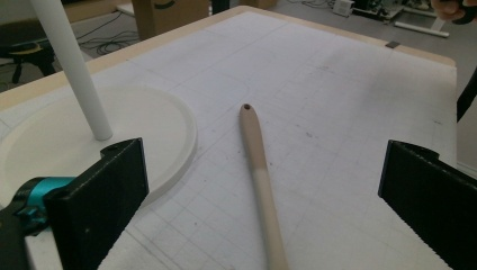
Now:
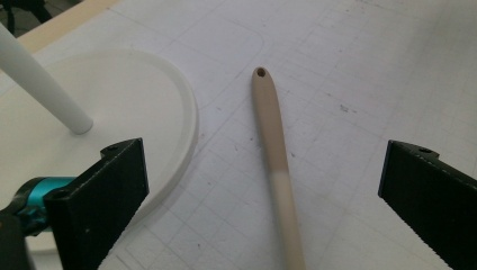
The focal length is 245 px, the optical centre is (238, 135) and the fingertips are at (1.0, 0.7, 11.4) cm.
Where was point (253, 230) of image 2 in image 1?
[240, 213]
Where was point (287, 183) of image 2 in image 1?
[267, 182]
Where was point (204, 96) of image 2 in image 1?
[202, 121]
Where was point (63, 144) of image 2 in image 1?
[85, 148]
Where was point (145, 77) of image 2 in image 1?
[157, 105]
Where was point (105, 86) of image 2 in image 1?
[124, 109]
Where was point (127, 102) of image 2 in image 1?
[141, 121]
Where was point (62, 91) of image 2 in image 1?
[98, 103]
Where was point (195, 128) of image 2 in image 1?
[195, 142]
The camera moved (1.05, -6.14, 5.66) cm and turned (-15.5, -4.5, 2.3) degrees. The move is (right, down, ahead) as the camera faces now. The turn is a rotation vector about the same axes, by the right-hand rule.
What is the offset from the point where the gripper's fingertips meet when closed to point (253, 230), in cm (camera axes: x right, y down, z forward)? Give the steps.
Match in image 1: (240, 213)
Lens distortion: small
Corrected for the turn = (240, 213) rotated by (15.5, 4.5, -2.3) degrees = (261, 144)
Disparity in y = 144 - 230 = -86 px
Pixels from centre = 144 - 135 = 9 px
Depth = (focal length * move down - pixels from centre * move ahead) / disparity = (245 * (-6.14) - 9 * 5.66) / (-86) = (-1504.3 - 50.94) / (-86) = -1555.24 / (-86) = 18.1 cm
Right of the camera = (x - centre x) * depth / focal length = (253 - 238) * 18.1 / 245 = 1.1 cm
Down from the camera = (y - centre y) * depth / focal length = (230 - 135) * 18.1 / 245 = 7.0 cm
Offset = (right, down, depth) - fingertips = (1.1, 7.0, 18.1) - (1.0, 0.7, 11.4) = (0.1, 6.3, 6.7) cm
Would the fingertips close on that exact spot? no
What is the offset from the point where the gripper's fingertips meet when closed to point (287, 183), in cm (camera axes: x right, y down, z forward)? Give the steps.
Match in image 1: (267, 182)
Lens distortion: small
Corrected for the turn = (267, 182) rotated by (15.5, 4.5, -2.3) degrees = (287, 114)
Disparity in y = 114 - 183 = -69 px
Pixels from centre = 114 - 135 = -21 px
Depth = (focal length * move down - pixels from centre * move ahead) / disparity = (245 * (-6.14) - (-21) * 5.66) / (-69) = (-1504.3 - (-118.86)) / (-69) = -1385.44 / (-69) = 20.1 cm
Right of the camera = (x - centre x) * depth / focal length = (287 - 238) * 20.1 / 245 = 4.0 cm
Down from the camera = (y - centre y) * depth / focal length = (183 - 135) * 20.1 / 245 = 3.9 cm
Offset = (right, down, depth) - fingertips = (4.0, 3.9, 20.1) - (1.0, 0.7, 11.4) = (3.0, 3.2, 8.7) cm
Would the fingertips close on that exact spot? no
